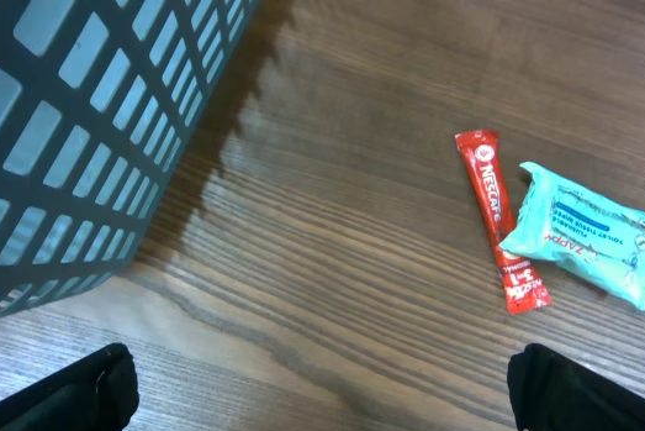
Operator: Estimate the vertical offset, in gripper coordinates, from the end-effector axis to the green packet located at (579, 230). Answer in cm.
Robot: 6.7 centimetres down
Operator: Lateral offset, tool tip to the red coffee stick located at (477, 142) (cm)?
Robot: 12.5 centimetres right
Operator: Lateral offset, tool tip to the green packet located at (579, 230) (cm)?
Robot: 19.2 centimetres right
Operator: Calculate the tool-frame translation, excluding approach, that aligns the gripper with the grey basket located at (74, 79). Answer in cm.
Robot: 9.5 centimetres left, 5.5 centimetres up
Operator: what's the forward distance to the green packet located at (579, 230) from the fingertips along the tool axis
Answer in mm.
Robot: 203 millimetres
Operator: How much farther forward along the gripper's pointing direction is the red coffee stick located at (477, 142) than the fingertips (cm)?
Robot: 26.1 centimetres
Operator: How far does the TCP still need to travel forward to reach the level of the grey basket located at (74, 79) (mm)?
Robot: 87 millimetres
